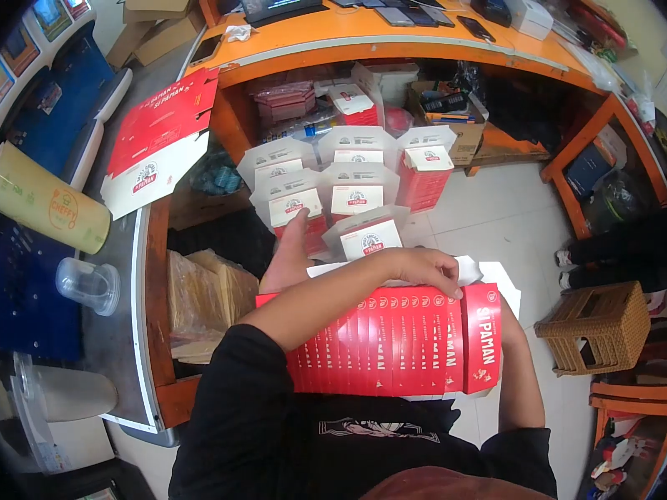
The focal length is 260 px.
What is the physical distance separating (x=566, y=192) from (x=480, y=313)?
1365 millimetres

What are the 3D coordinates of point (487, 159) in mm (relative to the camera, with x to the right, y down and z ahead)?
(797, -474, 1108)

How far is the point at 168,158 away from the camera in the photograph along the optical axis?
0.375 m

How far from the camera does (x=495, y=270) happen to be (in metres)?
0.434

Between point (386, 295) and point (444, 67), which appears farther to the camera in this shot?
point (444, 67)

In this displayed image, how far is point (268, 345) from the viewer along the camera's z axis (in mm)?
292

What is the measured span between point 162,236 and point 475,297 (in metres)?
0.559

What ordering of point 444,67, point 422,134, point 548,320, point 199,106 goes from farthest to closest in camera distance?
point 444,67, point 548,320, point 422,134, point 199,106

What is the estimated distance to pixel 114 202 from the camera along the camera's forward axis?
0.371 metres

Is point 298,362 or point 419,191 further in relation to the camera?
point 419,191

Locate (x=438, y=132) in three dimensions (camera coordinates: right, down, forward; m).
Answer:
(0.387, -0.434, 0.824)

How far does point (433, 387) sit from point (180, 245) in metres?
1.311

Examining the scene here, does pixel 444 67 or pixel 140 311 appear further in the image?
pixel 444 67

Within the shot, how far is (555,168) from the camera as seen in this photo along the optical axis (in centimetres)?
103.9

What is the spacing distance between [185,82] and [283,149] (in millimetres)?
450

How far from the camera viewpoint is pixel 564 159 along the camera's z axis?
0.983m

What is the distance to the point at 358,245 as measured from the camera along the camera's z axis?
788mm

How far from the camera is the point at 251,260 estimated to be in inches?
46.95

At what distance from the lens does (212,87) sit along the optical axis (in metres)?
0.425

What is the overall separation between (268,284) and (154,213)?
291 millimetres

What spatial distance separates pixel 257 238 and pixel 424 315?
943 mm

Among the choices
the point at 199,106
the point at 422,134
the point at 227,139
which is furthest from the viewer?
the point at 422,134

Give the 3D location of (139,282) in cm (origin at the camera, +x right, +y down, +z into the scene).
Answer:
(-31.1, 5.2, 32.5)
